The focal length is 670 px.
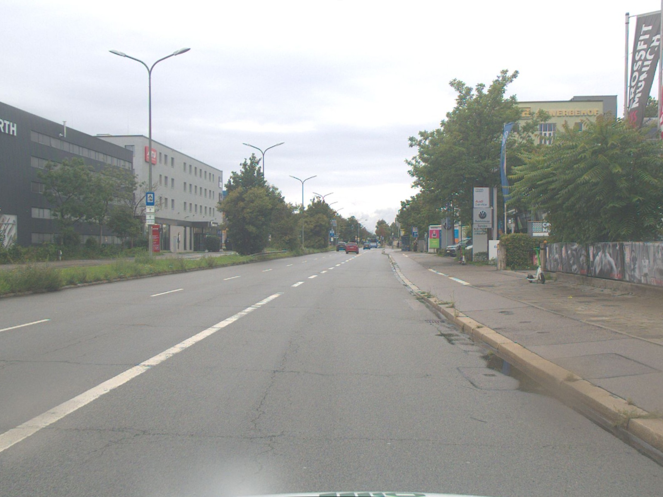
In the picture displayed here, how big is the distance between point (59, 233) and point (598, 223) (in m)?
52.6

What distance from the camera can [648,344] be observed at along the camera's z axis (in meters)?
9.62

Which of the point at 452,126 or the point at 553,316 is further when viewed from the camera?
the point at 452,126

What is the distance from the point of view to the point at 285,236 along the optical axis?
7435cm

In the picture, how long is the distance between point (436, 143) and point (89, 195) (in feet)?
111

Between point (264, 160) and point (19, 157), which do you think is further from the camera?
point (264, 160)

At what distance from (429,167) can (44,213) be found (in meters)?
38.2

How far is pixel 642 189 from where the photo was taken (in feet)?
56.4

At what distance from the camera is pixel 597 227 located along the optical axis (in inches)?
742

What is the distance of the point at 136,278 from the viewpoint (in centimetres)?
2703

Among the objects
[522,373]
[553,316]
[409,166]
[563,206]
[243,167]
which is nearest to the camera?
[522,373]

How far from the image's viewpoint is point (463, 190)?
49736 mm

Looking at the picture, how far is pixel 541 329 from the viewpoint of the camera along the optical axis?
11.9 meters

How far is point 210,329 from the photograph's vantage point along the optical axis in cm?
1324

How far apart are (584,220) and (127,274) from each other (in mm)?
17258

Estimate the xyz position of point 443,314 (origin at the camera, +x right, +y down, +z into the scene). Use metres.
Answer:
(2.71, 1.54, 16.22)

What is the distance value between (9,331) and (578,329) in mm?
10192

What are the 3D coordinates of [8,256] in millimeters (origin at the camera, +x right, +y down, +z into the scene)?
(-23642, 532, 49219)

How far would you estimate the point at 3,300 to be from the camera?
17406 millimetres

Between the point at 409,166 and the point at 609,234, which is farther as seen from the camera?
the point at 409,166

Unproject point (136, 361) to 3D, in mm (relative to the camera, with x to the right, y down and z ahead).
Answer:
(-2763, 1527, 9509)

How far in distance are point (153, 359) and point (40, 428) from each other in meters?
3.70

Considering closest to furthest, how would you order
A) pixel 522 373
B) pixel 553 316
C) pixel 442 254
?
pixel 522 373 → pixel 553 316 → pixel 442 254
